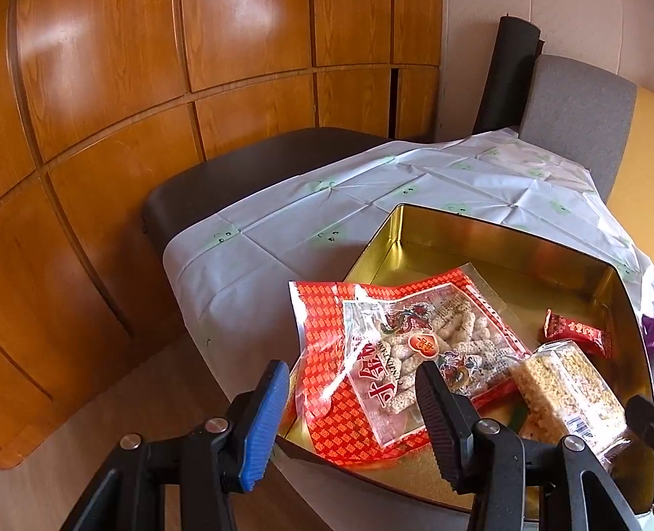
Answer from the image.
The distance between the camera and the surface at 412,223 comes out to 33.7 centimetres.
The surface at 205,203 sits 48.6 centimetres from the camera.
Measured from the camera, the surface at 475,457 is 6.0 centimetres away.
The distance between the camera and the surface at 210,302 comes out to 31.0 centimetres.
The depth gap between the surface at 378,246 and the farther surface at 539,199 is 13.6 centimetres.
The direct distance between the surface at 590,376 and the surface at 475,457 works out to 19.7 centimetres.
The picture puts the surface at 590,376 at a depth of 15.8 centimetres.
